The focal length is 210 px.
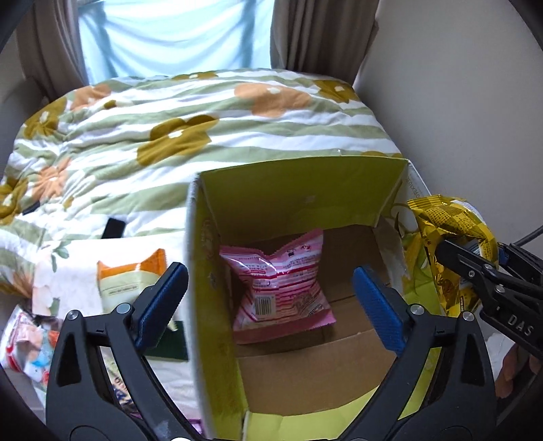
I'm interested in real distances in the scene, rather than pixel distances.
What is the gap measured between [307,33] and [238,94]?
621 millimetres

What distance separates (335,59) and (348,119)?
1.970ft

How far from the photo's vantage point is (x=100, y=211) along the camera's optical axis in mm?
487

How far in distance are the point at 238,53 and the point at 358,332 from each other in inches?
53.21

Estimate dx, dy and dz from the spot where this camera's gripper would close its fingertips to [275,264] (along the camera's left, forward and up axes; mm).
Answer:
(-3, 82, -23)

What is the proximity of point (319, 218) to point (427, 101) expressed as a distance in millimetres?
816

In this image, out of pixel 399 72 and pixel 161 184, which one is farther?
pixel 399 72

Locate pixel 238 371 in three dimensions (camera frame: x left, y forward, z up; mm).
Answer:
(42, 194, -196)

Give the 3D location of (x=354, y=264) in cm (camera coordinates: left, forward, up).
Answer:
(-11.8, 28.0, -8.1)

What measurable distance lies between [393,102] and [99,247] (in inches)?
48.71

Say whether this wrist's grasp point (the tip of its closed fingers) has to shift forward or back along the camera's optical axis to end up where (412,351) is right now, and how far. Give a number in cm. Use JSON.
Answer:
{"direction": "back", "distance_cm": 8.5}

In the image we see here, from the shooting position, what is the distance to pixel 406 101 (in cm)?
74.5

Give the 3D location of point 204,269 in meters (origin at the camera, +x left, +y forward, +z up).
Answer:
(0.061, 0.173, -0.054)

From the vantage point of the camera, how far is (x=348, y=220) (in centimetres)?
30.1

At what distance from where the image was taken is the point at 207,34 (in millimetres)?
824

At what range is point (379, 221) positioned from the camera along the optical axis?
30.0 centimetres

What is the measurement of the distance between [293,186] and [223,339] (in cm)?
18.2

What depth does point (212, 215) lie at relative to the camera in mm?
231

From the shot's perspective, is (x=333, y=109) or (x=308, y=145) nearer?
(x=308, y=145)

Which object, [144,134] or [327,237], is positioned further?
[144,134]

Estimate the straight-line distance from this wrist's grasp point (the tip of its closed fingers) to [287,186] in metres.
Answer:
0.116

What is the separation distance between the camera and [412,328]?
0.058 m

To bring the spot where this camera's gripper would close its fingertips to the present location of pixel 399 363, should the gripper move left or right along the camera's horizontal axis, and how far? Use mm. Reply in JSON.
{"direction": "right", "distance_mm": 40}

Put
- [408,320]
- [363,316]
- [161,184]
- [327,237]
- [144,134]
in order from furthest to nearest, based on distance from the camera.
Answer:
[144,134] > [161,184] > [327,237] > [363,316] > [408,320]

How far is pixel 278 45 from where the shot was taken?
89.9cm

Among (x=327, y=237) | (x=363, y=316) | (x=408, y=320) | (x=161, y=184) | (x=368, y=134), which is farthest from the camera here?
(x=368, y=134)

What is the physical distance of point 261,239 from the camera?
29.1 cm
